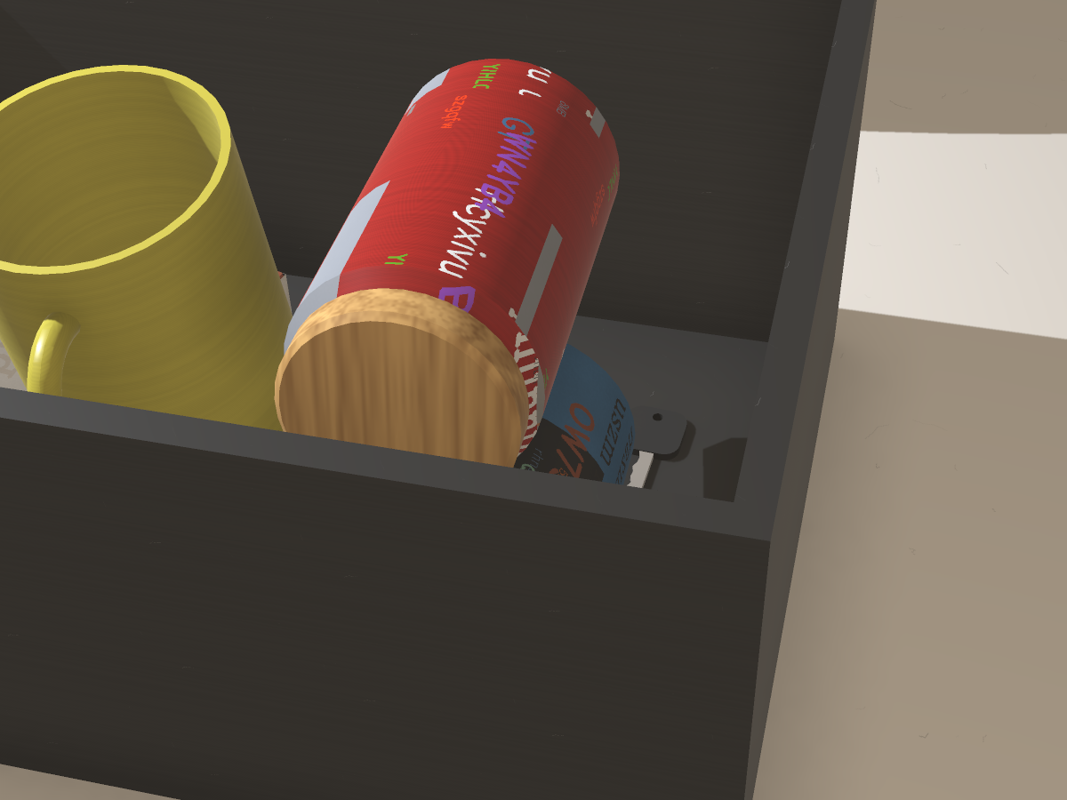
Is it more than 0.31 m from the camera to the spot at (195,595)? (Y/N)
Y

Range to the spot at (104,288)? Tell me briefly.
Around 0.526 m.

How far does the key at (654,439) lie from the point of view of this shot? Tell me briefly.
It's roughly 0.684 m from the lens.

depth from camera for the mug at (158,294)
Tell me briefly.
0.536 m, roughly.

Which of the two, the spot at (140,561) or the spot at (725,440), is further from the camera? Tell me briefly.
The more distant is the spot at (725,440).

